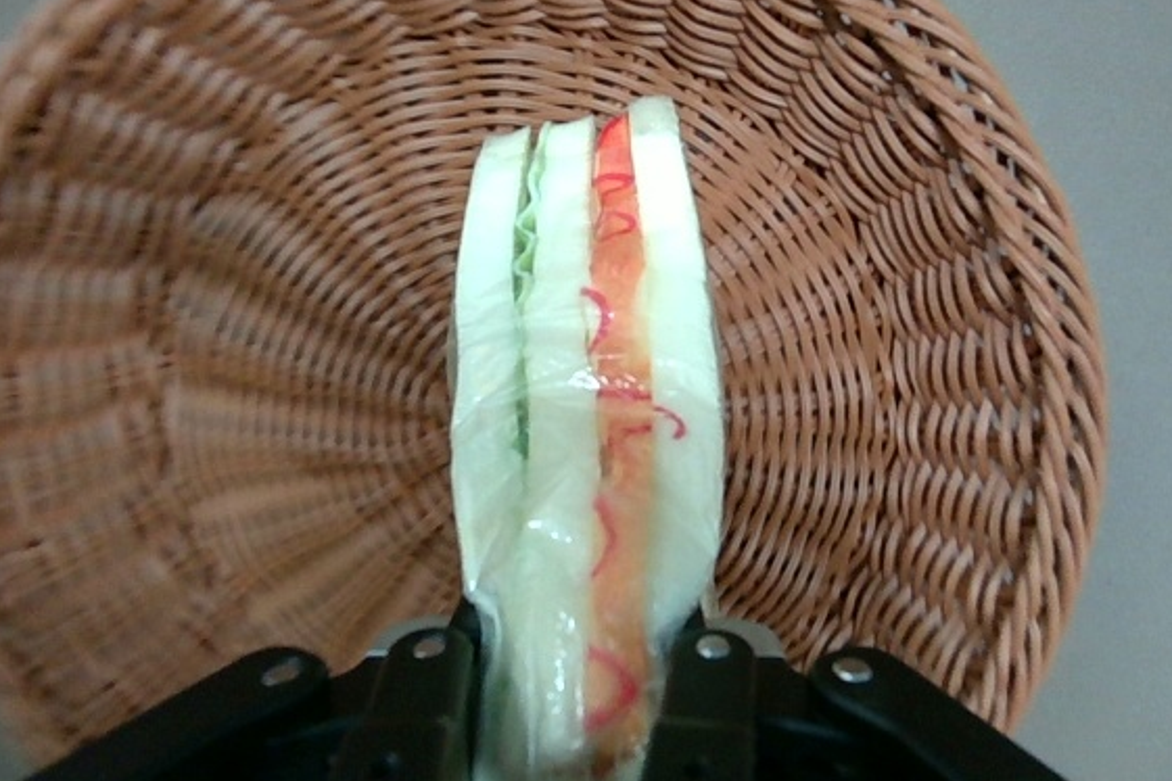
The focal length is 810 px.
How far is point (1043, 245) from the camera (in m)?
0.188
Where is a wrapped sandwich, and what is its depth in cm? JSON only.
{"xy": [586, 439], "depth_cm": 14.2}
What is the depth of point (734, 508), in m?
0.238
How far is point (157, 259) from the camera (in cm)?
23.0
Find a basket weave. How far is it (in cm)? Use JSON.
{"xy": [230, 335], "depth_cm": 23.3}
